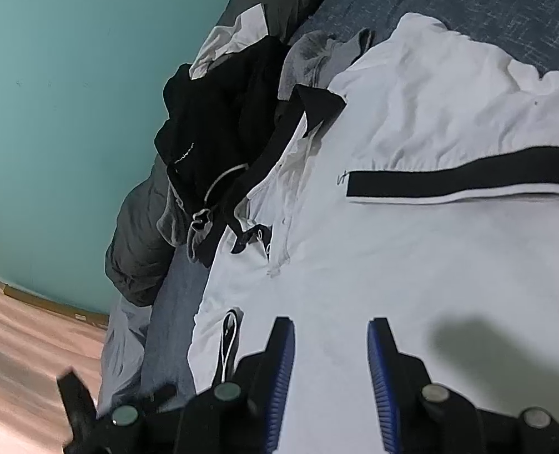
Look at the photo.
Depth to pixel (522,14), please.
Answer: Roughly 14 cm.
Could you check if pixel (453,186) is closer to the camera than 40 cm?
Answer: Yes.
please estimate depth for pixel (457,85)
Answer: Roughly 17 cm.
